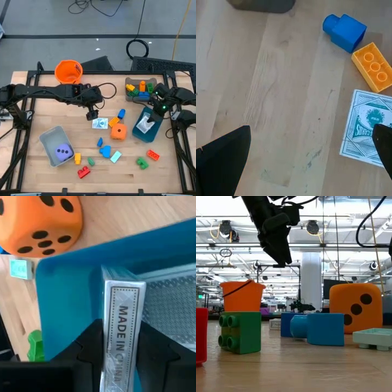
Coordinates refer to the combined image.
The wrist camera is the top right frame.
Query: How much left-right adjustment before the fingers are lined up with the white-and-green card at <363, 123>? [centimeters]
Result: right by 8.0
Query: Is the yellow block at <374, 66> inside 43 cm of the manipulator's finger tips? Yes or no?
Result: Yes.
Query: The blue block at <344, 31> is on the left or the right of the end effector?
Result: right
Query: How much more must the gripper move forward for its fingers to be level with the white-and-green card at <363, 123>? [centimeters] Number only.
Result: 10.9
